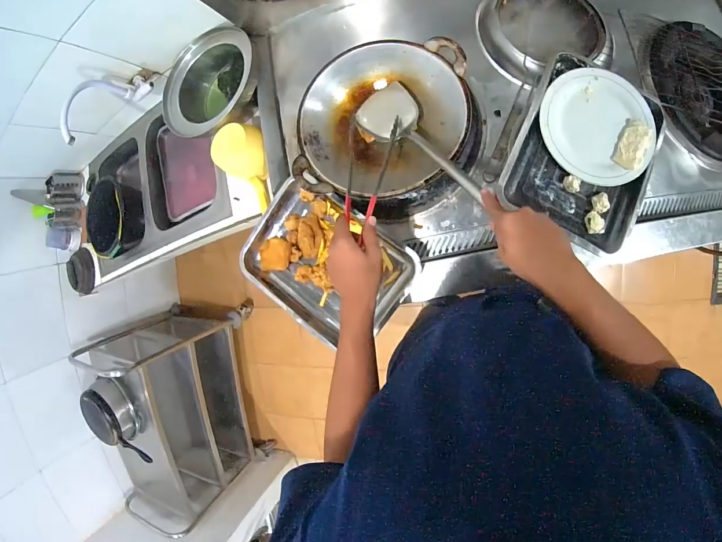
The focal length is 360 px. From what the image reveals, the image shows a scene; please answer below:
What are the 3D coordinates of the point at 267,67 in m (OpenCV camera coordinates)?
(-0.243, -0.498, 0.753)

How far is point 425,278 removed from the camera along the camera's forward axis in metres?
1.560

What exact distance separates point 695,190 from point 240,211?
3.773ft

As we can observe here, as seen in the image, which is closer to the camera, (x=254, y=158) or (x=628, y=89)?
(x=628, y=89)

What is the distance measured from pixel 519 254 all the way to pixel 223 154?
2.218 feet

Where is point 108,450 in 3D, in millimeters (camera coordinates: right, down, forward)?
(-1232, 796, 1203)

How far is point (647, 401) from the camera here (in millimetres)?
253

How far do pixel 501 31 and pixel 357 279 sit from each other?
0.612 meters

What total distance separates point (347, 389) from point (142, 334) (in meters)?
1.471

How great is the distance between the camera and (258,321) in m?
1.692

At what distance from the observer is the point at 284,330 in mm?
1703

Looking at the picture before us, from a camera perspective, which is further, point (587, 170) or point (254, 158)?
point (254, 158)

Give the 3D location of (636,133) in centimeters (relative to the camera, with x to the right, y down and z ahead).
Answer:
(47.3, -25.8, 45.3)

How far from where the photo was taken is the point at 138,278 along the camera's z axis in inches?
62.69

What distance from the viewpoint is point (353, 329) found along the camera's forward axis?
501mm

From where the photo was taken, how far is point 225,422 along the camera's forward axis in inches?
62.90

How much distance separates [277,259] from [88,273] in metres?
0.976

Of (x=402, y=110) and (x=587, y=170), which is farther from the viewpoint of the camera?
(x=402, y=110)

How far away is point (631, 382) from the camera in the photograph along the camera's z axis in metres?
0.278

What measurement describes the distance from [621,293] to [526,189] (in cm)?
111.5

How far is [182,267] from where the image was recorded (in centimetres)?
173.6
